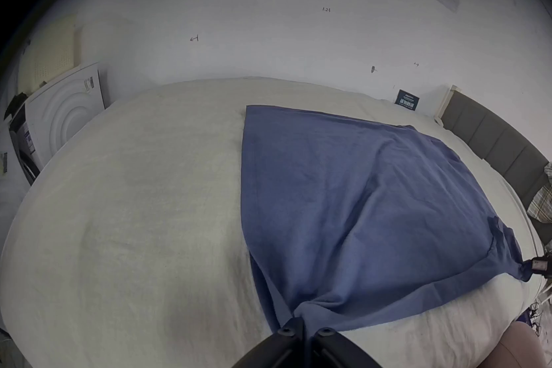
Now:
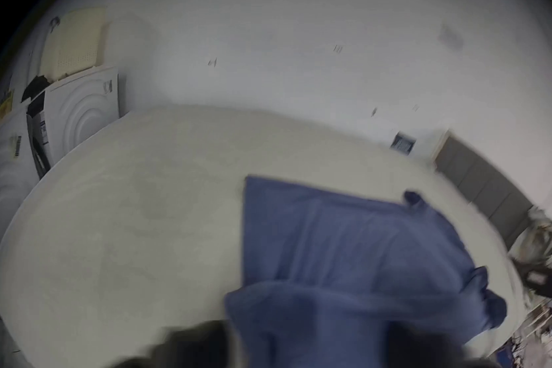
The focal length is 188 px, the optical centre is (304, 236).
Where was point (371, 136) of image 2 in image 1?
[372, 95]
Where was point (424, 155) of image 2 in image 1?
[429, 113]
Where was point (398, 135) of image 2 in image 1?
[400, 93]
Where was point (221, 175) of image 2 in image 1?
[212, 132]
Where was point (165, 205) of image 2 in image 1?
[150, 169]
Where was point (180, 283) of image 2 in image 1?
[165, 249]
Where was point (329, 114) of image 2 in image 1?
[325, 75]
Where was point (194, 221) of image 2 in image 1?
[182, 178]
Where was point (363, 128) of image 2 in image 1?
[363, 87]
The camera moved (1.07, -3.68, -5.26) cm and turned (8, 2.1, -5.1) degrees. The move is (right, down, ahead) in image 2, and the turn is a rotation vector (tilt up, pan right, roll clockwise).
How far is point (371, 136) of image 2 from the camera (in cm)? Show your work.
Same point in image 1: (372, 95)
Lens distortion: too large to triangulate
Depth ≈ 107.2 cm
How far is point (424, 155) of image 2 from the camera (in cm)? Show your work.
Same point in image 1: (429, 113)
Lens distortion: too large to triangulate
Depth ≈ 116.7 cm
